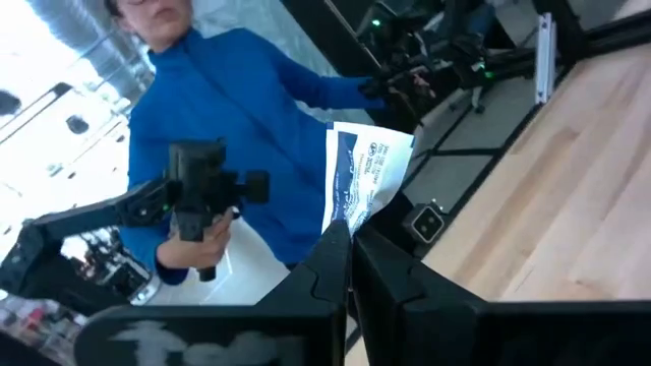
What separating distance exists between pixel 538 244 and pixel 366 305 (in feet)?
1.257

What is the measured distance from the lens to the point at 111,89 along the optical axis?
3.254 meters

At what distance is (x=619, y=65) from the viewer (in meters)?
0.515

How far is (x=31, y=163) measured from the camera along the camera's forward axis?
3028 millimetres

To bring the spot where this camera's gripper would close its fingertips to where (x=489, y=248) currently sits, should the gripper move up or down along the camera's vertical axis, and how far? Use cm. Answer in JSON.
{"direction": "down", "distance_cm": 6.7}

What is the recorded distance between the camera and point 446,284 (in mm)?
65

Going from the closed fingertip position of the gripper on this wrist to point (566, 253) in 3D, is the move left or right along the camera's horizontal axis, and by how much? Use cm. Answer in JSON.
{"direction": "right", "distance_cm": 25.0}

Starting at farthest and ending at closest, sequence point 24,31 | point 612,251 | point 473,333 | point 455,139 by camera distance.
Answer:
point 24,31
point 455,139
point 612,251
point 473,333

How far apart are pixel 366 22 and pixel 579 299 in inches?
24.77

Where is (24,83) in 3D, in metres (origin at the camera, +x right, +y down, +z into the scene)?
(-2.687, -0.892, 2.982)

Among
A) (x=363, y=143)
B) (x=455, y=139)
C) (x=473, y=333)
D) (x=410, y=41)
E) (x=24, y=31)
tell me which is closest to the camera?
(x=473, y=333)

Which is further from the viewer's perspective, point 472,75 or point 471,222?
point 472,75

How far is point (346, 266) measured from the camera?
7.5 centimetres

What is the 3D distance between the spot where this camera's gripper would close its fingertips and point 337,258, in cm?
3.3

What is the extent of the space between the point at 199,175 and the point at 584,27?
0.706m

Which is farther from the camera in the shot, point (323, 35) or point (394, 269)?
point (323, 35)

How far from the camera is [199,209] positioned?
42.3cm

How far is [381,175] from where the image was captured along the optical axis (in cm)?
9.4

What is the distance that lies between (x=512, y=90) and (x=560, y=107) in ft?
6.910

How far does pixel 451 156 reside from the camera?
2325 millimetres

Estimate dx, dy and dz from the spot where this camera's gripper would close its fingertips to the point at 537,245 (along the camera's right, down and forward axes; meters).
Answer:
(0.239, 0.054, 0.273)

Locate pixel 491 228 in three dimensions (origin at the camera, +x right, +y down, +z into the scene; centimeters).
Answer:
(23.1, 6.2, 45.1)

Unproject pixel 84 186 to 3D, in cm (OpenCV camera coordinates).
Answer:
(-231.5, 4.0, 321.9)

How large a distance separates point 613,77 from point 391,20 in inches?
16.11

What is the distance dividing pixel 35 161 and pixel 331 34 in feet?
9.661

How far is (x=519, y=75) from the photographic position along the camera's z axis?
735mm

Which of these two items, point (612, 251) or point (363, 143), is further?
point (612, 251)
